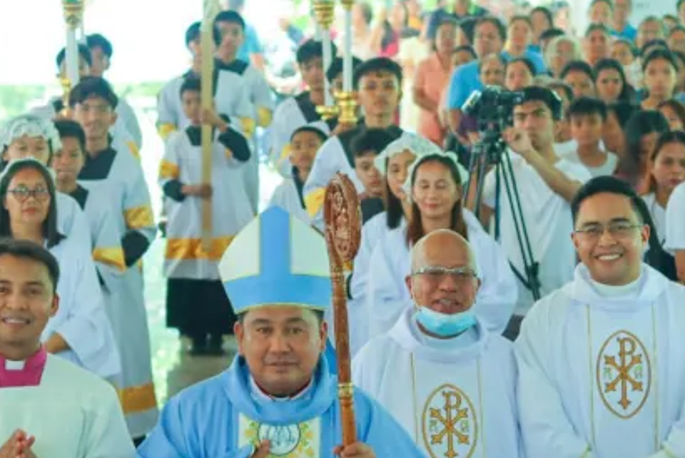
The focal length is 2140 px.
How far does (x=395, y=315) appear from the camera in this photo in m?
7.77

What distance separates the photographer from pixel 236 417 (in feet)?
17.6

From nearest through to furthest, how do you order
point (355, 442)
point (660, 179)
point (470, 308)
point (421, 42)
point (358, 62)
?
point (355, 442), point (470, 308), point (660, 179), point (358, 62), point (421, 42)

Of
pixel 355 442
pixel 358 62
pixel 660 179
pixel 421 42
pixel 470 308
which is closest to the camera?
pixel 355 442

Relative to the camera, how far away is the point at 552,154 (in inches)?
370

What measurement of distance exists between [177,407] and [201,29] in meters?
8.20

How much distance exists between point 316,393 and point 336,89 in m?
6.54

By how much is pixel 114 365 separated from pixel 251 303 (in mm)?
3231

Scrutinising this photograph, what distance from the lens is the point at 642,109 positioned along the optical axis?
36.8ft

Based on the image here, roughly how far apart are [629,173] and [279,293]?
5441 millimetres

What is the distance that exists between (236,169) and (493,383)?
23.1 ft

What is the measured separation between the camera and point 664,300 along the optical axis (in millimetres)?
6617

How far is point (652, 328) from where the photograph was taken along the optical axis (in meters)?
6.58

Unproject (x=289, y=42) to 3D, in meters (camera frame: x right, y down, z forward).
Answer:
(-0.53, -1.87, 21.63)

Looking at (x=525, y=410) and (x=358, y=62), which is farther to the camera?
(x=358, y=62)

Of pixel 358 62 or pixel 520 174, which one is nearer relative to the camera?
pixel 520 174

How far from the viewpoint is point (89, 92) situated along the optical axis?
10.8 meters

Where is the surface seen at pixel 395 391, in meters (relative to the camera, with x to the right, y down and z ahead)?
(0.16, 0.49, 6.45)

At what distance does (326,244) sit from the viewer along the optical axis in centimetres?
496

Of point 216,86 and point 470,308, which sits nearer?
point 470,308

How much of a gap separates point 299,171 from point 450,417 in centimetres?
498

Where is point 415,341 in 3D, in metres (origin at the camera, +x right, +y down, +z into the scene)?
(0.22, 0.34, 6.43)

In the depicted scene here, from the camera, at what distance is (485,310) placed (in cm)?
759
